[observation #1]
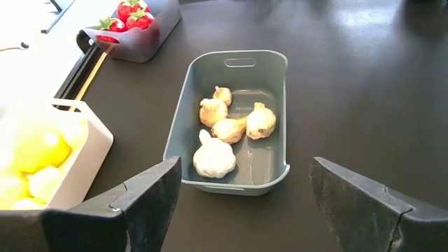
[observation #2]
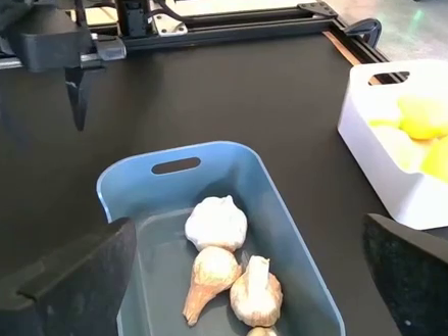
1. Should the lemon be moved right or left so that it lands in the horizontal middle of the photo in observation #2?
Left
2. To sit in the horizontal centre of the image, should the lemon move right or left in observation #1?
Right
